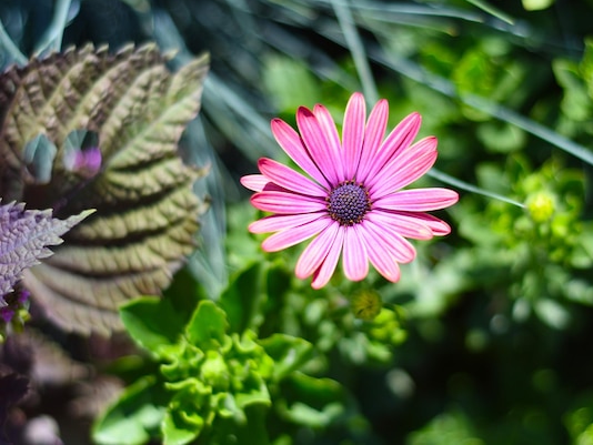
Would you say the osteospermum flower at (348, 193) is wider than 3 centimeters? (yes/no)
yes
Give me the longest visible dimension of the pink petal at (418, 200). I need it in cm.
My estimate is 2.4 centimeters.
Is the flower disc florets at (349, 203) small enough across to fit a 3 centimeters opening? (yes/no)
yes
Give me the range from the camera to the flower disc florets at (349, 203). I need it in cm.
It's about 34.9 centimeters away.
